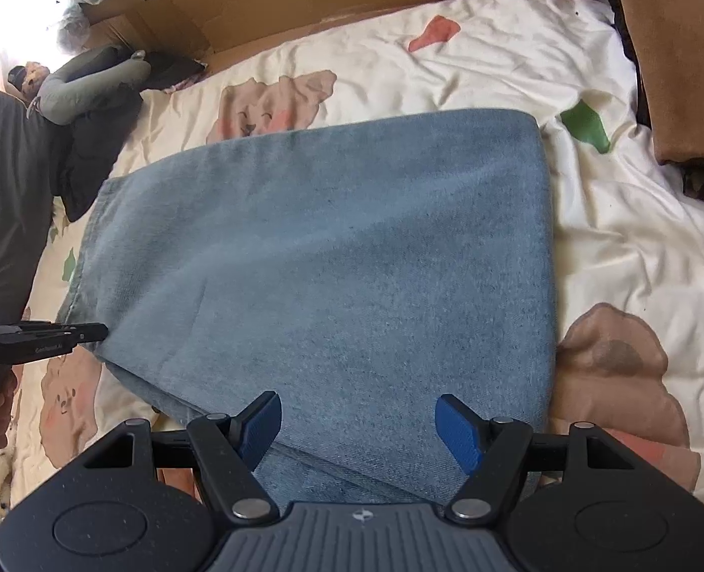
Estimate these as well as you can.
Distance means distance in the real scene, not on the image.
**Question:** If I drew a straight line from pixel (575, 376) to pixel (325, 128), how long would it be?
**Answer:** The actual distance between pixel (575, 376) and pixel (325, 128) is close to 26.9 cm.

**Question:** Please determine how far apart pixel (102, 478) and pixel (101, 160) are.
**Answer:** The distance from pixel (102, 478) to pixel (101, 160) is 68.4 cm.

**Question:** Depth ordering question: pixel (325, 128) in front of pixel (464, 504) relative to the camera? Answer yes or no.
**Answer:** no

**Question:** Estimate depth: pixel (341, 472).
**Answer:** By my estimate, pixel (341, 472) is 19.4 cm from the camera.

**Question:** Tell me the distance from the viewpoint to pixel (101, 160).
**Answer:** From the lens, pixel (101, 160) is about 53.7 cm away.

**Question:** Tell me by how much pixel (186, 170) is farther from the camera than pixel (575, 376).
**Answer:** How much farther pixel (186, 170) is than pixel (575, 376) from the camera: 16.6 cm.

